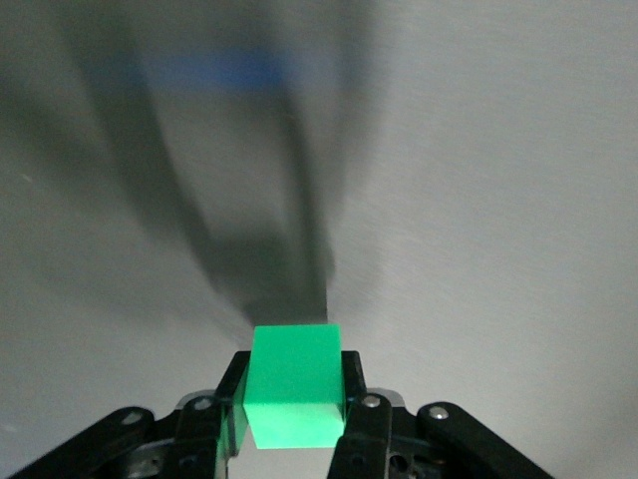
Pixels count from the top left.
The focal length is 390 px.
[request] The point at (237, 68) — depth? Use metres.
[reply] approximately 0.107 meters
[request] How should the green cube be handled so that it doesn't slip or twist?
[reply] Press evenly on two opposite flat sides and keep it level.
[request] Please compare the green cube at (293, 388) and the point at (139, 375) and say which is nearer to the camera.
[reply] the green cube at (293, 388)
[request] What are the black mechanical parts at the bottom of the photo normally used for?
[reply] They are used to grasp and hold objects.
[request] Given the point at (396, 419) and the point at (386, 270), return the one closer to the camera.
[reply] the point at (396, 419)
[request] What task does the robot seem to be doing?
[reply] Picking up or placing a block
